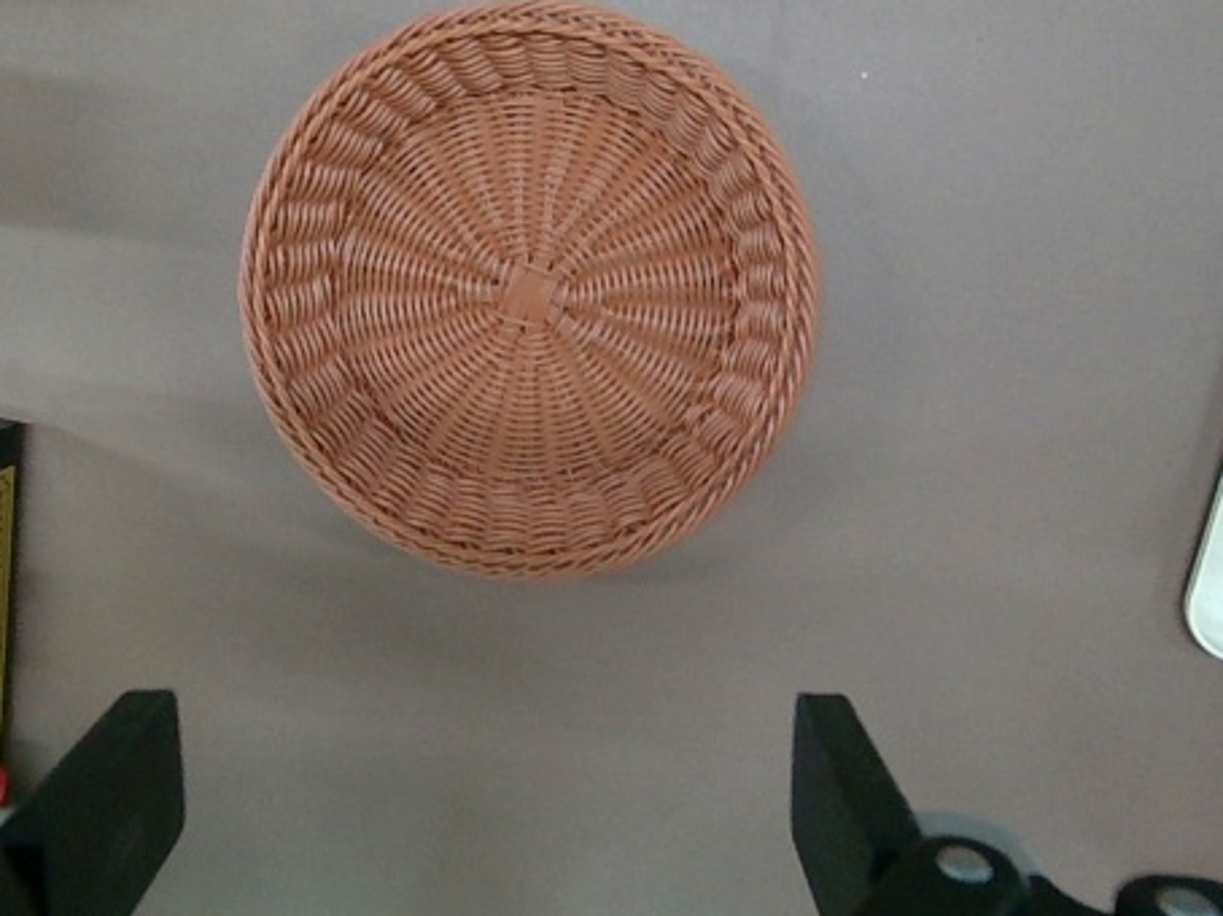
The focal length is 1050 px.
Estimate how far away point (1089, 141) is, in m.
0.554
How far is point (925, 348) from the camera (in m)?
0.577
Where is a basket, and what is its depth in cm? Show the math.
Pixel: (532, 254)
Edges: (241, 288), (817, 288)
Size in the image = 817 - 241 = 576 px
Actual size ≈ 29.0 cm
Distance = focal length · actual size / size in the image = 1050 · 29.0 / 576 = 52.9 cm
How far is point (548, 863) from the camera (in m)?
0.641
